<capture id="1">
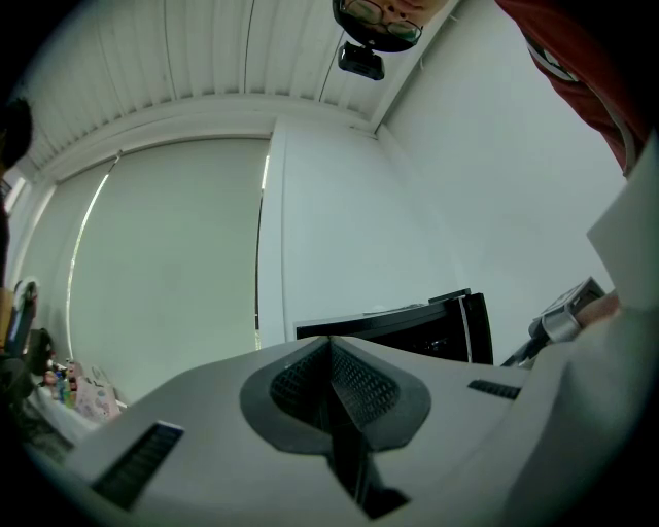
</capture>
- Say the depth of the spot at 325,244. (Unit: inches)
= 33
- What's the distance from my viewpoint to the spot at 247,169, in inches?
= 43
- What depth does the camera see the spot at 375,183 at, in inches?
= 46
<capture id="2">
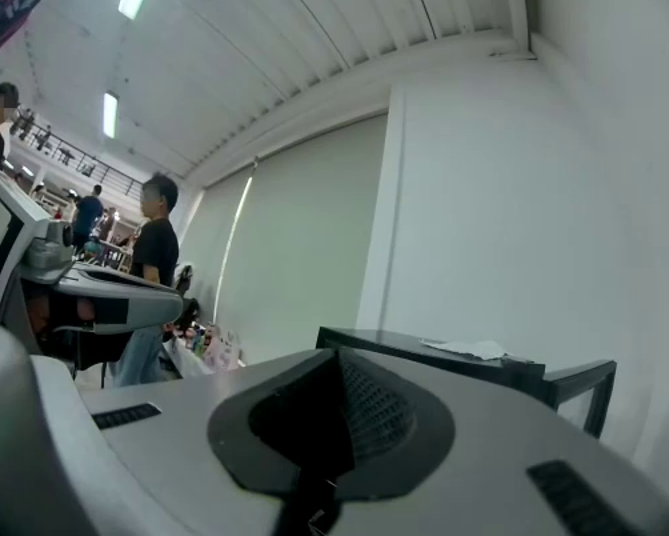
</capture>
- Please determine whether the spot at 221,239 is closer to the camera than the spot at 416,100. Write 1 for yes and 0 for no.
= 0
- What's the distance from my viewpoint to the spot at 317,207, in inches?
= 60
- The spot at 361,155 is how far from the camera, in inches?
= 56
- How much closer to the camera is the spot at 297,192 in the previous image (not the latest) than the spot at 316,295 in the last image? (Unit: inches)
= 16
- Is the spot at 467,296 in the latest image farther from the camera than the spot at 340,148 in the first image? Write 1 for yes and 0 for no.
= 0
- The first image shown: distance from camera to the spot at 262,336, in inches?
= 22
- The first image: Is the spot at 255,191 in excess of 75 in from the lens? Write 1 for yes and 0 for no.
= 0
